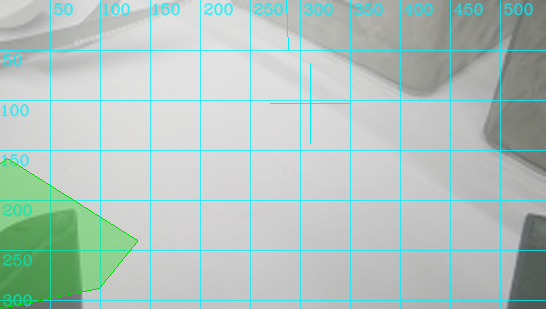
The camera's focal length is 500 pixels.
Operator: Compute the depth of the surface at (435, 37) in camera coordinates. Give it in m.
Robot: about 0.218 m
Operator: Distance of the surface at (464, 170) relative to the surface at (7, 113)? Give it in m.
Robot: about 0.225 m
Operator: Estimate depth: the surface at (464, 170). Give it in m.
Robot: about 0.203 m
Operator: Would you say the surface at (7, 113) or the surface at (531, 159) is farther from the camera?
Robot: the surface at (7, 113)
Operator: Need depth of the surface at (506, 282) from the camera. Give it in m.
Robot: about 0.166 m
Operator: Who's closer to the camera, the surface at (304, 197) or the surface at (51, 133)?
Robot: the surface at (304, 197)
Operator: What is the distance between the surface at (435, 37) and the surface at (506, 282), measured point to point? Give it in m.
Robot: about 0.105 m
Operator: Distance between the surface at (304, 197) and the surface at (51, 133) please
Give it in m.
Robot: about 0.133 m
